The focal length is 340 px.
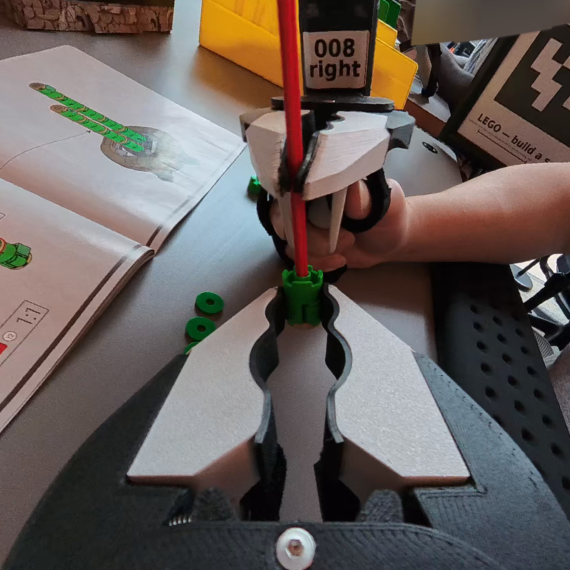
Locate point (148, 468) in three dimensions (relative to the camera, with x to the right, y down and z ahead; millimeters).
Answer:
(-26, 36, 64)

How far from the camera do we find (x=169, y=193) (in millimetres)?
254

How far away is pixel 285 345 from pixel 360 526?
15.4cm

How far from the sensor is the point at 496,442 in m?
0.06

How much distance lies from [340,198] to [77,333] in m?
0.13

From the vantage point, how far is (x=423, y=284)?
0.31 meters

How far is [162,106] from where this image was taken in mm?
336

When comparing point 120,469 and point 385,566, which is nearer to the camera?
point 385,566

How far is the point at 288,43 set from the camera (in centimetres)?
9.8

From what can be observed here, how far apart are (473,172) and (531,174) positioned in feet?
1.20

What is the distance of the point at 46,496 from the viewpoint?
2.38 inches

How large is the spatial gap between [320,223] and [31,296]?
0.496 ft

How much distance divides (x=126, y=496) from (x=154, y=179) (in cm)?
23.7

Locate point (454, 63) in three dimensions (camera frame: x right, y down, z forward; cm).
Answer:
(40.9, -52.1, 83.0)

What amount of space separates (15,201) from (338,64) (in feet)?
0.65

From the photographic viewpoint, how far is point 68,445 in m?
0.13

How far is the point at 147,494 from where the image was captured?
0.06m

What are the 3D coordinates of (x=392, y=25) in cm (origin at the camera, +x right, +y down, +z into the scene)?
(25.3, -58.6, 81.6)

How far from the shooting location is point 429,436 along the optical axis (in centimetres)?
6.6
